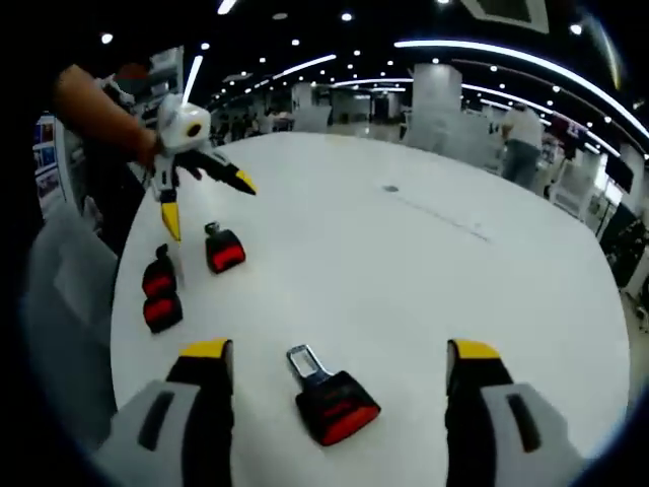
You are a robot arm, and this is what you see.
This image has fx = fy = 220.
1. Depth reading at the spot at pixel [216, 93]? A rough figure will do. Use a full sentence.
Looking through the camera, the spot at pixel [216, 93] is about 4.00 m away.
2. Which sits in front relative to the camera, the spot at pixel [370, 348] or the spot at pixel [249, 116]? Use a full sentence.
Looking at the spot at pixel [370, 348] and the spot at pixel [249, 116], the camera sits closer to the spot at pixel [370, 348].
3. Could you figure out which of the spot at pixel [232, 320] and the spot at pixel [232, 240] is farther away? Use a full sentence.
For the spot at pixel [232, 320] versus the spot at pixel [232, 240], the deeper object is the spot at pixel [232, 240].
